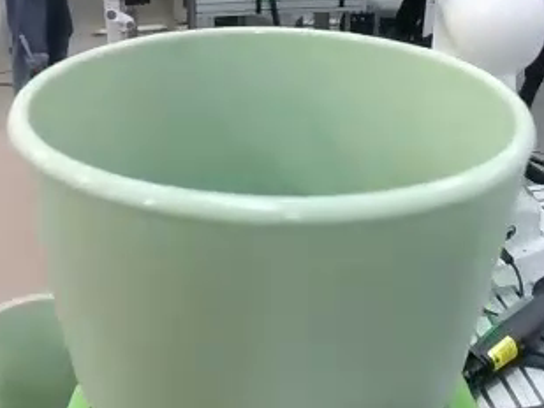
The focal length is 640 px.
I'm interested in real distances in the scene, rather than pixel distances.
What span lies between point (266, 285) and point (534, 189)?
1029 mm

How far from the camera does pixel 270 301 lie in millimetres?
69

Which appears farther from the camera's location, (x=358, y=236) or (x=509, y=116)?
(x=509, y=116)

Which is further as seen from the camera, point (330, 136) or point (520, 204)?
point (520, 204)

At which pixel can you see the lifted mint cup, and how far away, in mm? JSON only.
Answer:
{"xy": [272, 280], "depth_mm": 67}

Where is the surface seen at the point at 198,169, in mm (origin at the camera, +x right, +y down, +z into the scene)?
(-15, -7, 126)

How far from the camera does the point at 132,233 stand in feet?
0.22

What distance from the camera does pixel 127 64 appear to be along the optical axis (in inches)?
4.36

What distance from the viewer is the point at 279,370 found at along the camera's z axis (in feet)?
0.24

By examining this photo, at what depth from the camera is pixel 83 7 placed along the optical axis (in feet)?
11.60

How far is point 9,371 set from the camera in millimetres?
327

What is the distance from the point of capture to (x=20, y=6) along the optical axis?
84.04 inches

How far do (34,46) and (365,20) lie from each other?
1.23 meters

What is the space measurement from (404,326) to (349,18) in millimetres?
2220

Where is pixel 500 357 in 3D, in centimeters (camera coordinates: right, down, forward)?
(24.6, 16.7, 64.6)

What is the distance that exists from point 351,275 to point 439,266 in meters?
0.01

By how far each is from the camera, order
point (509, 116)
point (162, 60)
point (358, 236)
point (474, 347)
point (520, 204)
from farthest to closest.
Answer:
point (520, 204), point (474, 347), point (162, 60), point (509, 116), point (358, 236)

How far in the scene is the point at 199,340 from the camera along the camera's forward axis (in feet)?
0.24
